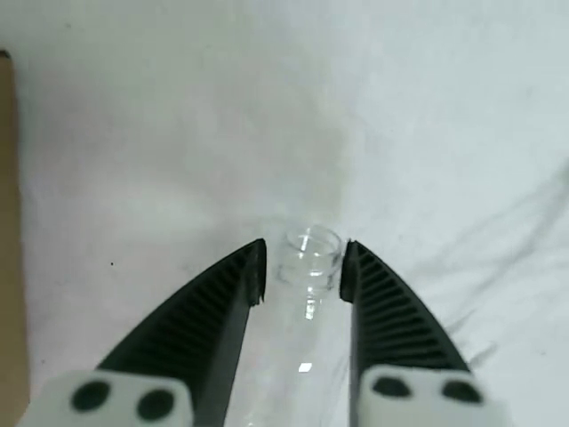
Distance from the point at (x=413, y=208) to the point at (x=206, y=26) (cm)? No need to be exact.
9
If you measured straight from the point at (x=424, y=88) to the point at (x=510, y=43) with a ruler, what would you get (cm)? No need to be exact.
3
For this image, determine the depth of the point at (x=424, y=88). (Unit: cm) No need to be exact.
12
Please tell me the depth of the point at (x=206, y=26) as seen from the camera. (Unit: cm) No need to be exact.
12
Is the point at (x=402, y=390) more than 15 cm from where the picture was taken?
No.
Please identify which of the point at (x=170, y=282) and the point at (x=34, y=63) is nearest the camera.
point at (x=34, y=63)
